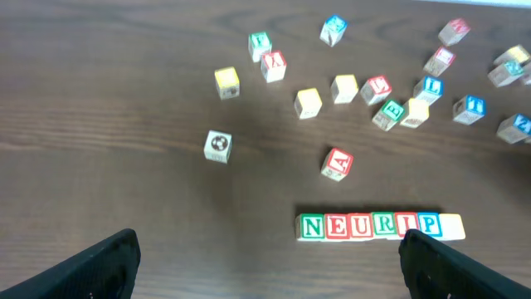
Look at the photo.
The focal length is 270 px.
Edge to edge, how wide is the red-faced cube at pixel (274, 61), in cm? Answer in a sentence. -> I'd say 3.8 cm.
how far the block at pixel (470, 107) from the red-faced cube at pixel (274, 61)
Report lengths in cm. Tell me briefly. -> About 31.4 cm apart.
